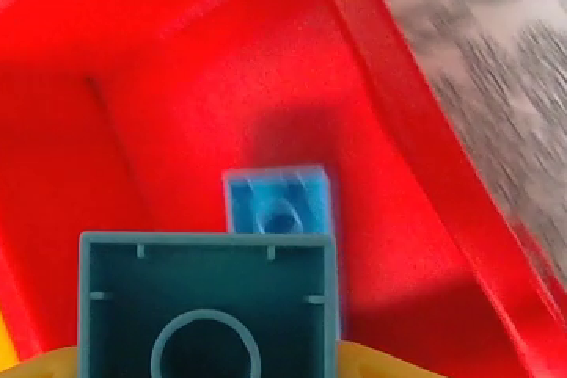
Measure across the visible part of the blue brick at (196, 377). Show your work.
Actual span ≈ 2.9 cm
Edge pixels: (79, 377), (335, 377)
Span in pixels = 335 − 79 = 256 px
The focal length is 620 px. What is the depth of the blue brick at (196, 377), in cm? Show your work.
Distance from the camera = focal length × actual span ÷ span in pixels = 620 × 2.9 ÷ 256 = 7.0 cm
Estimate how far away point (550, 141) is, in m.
0.177
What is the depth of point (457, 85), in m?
0.187
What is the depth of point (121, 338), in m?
0.075
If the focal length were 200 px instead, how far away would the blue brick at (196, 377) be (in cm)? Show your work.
Distance from the camera = focal length × actual span ÷ span in pixels = 200 × 2.9 ÷ 256 = 2.3 cm
